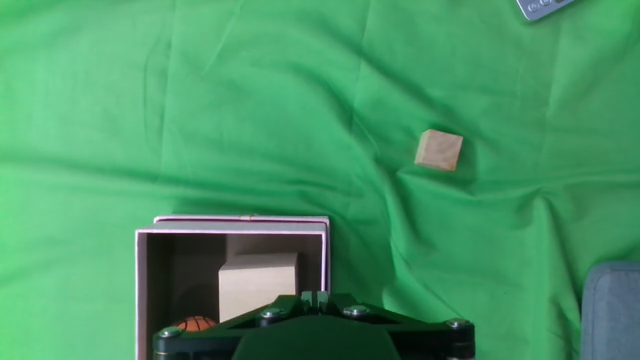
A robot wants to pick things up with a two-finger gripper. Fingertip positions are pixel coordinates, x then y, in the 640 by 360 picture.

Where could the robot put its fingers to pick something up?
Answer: [[407, 144], [463, 158]]

